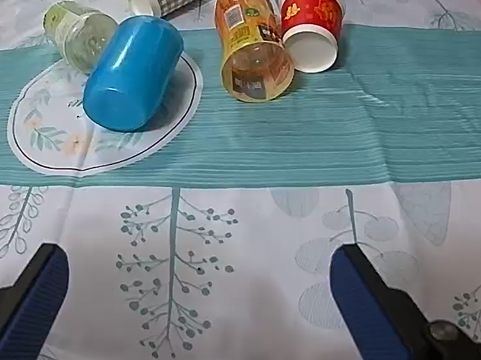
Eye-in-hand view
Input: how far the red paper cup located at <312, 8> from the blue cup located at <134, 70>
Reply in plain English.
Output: Approximately 177 mm.
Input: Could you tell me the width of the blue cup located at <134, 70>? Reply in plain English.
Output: Roughly 67 mm.
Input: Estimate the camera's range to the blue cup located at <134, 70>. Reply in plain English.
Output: Around 326 mm.
